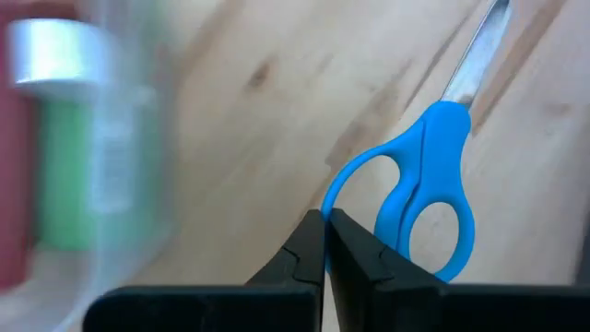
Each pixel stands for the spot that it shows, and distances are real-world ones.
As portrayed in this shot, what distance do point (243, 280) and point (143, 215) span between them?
70mm

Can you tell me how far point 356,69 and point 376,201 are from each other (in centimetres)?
8.0

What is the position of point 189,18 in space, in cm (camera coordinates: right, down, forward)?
(-6.7, -9.4, 18.5)

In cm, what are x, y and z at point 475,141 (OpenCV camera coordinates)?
(10.6, -1.6, 17.7)

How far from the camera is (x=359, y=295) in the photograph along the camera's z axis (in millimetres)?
66

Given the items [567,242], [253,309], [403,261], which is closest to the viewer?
[253,309]

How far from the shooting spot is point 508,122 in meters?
0.178

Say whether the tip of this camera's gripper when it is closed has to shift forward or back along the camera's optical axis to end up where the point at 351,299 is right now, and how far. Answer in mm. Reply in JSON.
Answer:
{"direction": "back", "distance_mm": 38}

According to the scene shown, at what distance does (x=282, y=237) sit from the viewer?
0.569 ft

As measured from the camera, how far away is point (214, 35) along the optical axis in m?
0.184

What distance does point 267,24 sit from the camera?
0.605 feet

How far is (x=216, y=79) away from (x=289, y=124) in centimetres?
5.2

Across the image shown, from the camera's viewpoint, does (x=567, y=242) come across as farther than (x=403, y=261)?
Yes

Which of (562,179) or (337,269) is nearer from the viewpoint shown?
(337,269)

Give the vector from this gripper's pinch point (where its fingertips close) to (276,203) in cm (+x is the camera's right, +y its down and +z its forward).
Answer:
(-2.3, 0.1, 6.5)

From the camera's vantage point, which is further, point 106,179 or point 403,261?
point 106,179

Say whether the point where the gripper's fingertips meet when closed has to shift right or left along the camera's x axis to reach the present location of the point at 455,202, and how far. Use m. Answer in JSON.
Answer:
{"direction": "right", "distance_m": 0.047}

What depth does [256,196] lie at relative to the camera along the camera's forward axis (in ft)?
0.574

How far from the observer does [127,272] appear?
173mm

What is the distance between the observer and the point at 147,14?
0.602ft

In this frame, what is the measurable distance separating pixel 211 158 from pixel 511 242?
0.183 meters

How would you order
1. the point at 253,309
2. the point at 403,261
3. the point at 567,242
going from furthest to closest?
the point at 567,242
the point at 403,261
the point at 253,309

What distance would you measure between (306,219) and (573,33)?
21.2cm

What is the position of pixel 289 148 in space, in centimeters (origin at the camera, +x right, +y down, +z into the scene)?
(-0.5, -1.2, 17.7)

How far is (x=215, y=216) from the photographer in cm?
17.4

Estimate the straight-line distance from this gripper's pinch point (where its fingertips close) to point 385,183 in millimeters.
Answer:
79

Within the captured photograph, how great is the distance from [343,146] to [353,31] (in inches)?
2.82
